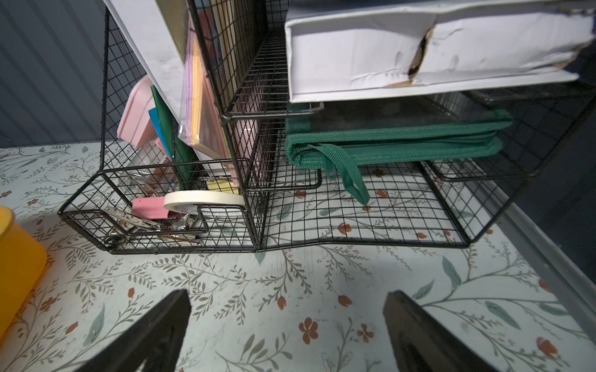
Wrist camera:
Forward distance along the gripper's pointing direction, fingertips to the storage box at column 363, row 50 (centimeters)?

approx. 8.1 cm

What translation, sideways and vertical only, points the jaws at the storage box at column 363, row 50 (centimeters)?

right by 4.3 cm, up by 9.7 cm

